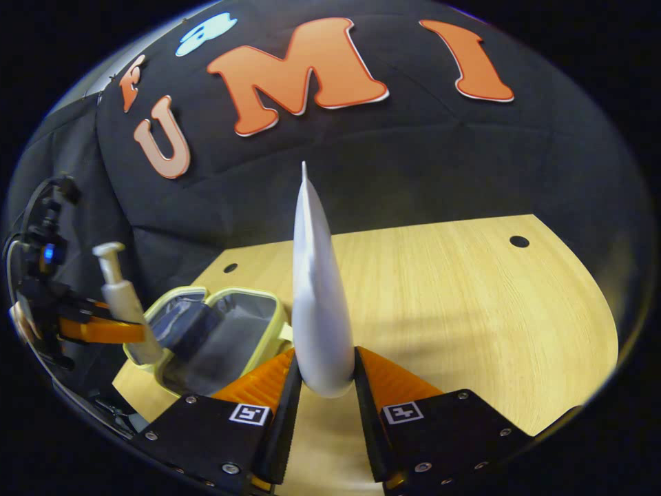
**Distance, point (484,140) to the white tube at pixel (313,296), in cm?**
About 55.2 cm.

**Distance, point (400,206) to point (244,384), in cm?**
About 55.7 cm.

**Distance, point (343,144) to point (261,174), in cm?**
About 23.3 cm.

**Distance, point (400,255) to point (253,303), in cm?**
About 36.0 cm.

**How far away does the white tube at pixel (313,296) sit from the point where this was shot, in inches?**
About 3.8 in.

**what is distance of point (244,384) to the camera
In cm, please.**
About 8.6 cm.

